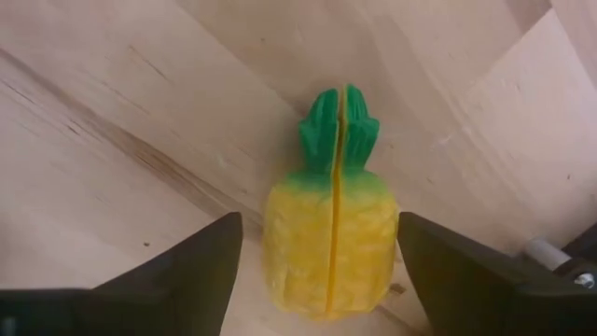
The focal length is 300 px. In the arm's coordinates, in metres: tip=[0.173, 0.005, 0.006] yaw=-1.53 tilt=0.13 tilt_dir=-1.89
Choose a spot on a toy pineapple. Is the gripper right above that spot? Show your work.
Toy pineapple: pixel (331, 233)
Where the gripper would land: (325, 220)
Offset right in the image ≈ 0.000 m
Offset up in the image ≈ 0.004 m
Image right, in the arm's axes = (cos(yaw), sin(yaw)) = (cos(-1.53), sin(-1.53)) = (0.041, -0.999)
Image up, in the arm's axes = (-sin(yaw), cos(yaw)) = (0.999, 0.041)
Move = offset right · image right + offset up · image up = 0.000 · (0.041, -0.999) + 0.004 · (0.999, 0.041) = (0.004, 0.000) m
New position = tip + move = (0.173, 0.005) + (0.004, 0.000) = (0.177, 0.005) m
Length of the move = √(0.004² + 0.000²) = 0.004 m
Lined up (within 0.02 m)? 0.004 < 0.02, so yes
